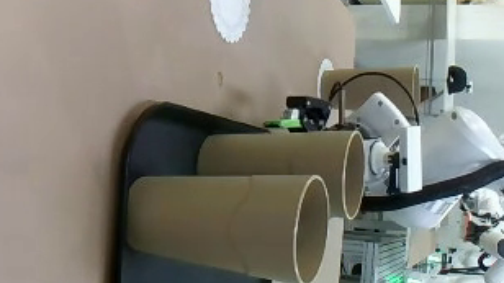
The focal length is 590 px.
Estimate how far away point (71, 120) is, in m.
0.416
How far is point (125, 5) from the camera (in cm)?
45.7
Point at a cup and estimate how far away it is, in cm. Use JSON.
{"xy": [261, 226], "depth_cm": 42.7}
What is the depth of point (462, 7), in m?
3.737
